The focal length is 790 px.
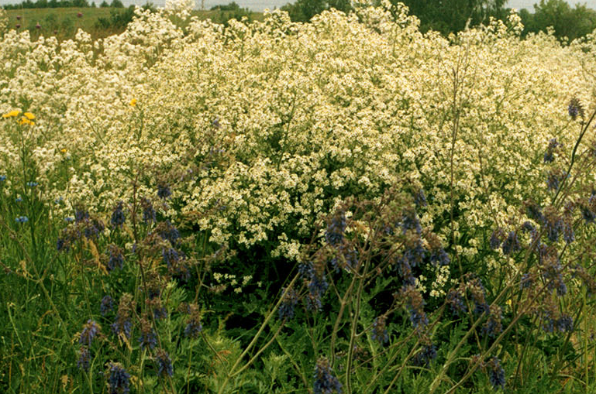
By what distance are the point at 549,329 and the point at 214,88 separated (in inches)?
113

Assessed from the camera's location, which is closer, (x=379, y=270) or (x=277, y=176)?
(x=379, y=270)

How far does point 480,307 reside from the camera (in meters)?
2.89

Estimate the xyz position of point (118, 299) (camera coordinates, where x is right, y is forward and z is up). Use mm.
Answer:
(-863, 3936, -496)

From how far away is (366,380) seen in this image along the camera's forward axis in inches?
132

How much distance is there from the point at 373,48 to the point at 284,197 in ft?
4.95

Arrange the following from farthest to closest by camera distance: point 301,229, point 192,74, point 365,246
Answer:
1. point 192,74
2. point 301,229
3. point 365,246

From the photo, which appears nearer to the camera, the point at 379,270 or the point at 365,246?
the point at 379,270

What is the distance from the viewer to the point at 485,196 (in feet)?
14.6

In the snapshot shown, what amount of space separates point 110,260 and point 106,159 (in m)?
2.24

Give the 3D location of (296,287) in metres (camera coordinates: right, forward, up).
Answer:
(0.00, 4.24, -0.48)

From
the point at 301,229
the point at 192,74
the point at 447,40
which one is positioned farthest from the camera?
the point at 447,40

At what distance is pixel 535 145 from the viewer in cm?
453

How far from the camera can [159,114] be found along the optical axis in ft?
16.5

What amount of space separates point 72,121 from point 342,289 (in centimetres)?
278

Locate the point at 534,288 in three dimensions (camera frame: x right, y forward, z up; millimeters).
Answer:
(834, 2731, -324)

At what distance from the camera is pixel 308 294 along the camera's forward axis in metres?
2.64

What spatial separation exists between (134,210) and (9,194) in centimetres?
354

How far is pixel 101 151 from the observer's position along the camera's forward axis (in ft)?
15.8

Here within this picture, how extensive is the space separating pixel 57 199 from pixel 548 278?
10.5ft

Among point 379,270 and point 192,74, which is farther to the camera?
point 192,74

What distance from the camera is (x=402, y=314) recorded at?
413 cm

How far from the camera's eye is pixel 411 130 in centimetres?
442
